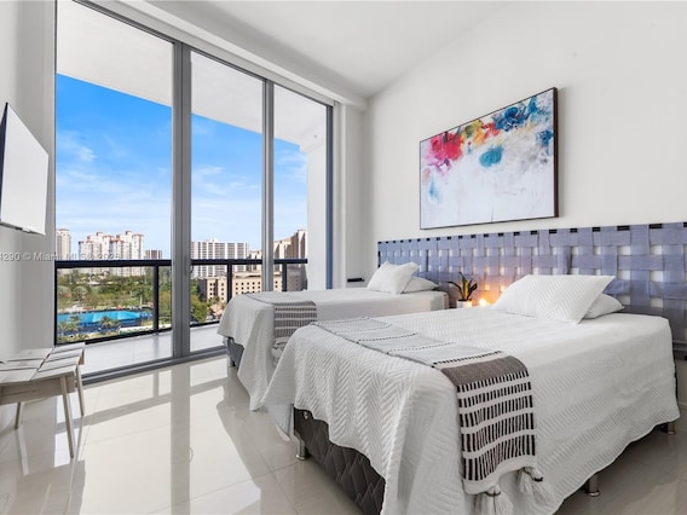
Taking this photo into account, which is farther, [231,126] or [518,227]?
[231,126]

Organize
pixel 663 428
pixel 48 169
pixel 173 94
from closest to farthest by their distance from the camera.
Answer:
pixel 663 428
pixel 48 169
pixel 173 94

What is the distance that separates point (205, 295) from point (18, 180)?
6.62 feet

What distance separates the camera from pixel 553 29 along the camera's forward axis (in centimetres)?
260

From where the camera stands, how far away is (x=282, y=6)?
307cm

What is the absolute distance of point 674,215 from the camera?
1999 millimetres

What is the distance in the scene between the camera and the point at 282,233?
13.8 feet

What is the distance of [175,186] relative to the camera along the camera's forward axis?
3.40m

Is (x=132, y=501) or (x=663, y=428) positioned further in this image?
(x=663, y=428)

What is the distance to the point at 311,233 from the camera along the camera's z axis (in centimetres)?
464

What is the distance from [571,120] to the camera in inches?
98.0

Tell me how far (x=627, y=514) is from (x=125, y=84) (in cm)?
450

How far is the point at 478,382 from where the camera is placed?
108cm

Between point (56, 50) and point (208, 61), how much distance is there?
125cm

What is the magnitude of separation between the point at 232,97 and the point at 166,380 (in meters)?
2.94

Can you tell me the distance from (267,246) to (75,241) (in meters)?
1.72

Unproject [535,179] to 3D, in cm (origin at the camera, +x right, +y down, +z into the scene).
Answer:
(149, -61, 268)

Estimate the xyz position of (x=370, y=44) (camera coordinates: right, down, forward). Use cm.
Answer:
(28, -217, 355)

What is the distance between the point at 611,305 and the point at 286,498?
2.06 meters

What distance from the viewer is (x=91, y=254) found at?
316 cm

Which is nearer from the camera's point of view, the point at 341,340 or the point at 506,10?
the point at 341,340

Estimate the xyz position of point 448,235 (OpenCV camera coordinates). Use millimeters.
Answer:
(1062, -228, 3521)

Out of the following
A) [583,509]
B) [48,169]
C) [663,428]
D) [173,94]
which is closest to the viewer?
[583,509]
